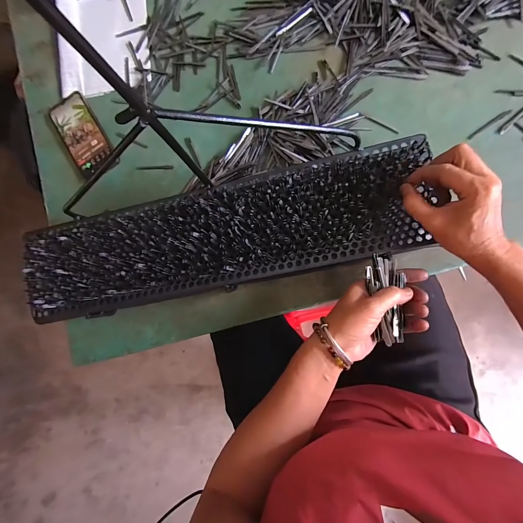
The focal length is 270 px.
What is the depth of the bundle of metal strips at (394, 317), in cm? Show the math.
Opposite edges: (386, 254), (386, 345)
True size ≈ 10.5 cm
Size in the image = 345 − 254 = 91 px
Depth = focal length × true size ÷ size in the image = 270 × 10.5 ÷ 91 = 31.2 cm
